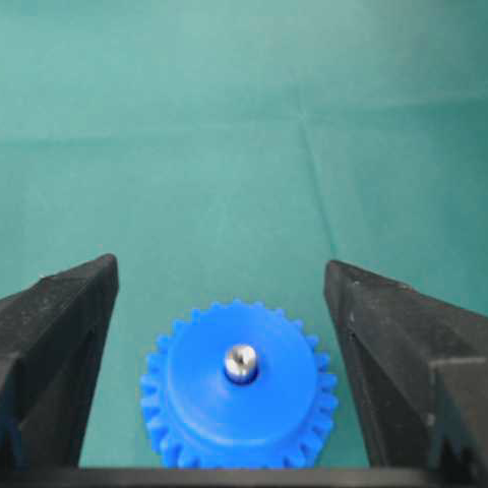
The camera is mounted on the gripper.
In reality, the shaft is 0.5 in wide.
The distance from the camera to the shaft is 9.9 in.
